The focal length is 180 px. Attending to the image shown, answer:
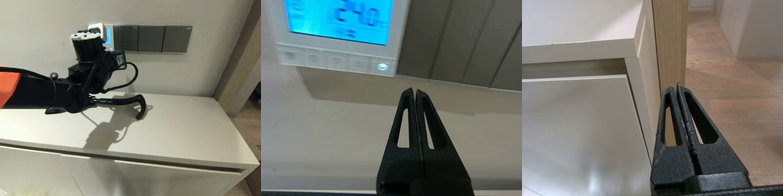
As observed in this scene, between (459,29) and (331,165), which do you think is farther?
(331,165)

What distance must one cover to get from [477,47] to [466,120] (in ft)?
0.313

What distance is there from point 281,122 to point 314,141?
0.041 meters

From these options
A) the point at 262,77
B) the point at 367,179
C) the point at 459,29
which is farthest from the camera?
the point at 367,179

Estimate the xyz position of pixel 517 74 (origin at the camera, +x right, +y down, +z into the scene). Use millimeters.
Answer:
(114, -21, 153)

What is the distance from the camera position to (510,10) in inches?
4.75

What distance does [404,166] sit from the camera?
0.074m

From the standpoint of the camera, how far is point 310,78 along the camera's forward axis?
6.24 inches

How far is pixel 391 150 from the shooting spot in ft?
0.268

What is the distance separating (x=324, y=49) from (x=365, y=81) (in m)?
0.046

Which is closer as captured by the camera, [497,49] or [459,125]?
[497,49]

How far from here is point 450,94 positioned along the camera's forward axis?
17.7 centimetres

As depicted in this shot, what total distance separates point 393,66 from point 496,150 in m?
0.206

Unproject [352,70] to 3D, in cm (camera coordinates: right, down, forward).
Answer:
(-3.0, -2.1, 13.8)

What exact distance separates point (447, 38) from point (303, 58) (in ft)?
0.349

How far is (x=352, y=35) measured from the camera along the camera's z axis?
0.123 m

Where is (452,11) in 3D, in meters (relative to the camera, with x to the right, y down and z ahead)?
(0.042, -0.059, 0.119)

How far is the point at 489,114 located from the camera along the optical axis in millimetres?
197

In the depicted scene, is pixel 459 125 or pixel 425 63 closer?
pixel 425 63

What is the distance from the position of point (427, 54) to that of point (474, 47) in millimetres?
37

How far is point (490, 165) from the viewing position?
0.263 m

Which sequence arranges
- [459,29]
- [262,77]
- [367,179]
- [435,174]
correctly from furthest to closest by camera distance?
[367,179], [262,77], [459,29], [435,174]

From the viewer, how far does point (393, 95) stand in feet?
0.569
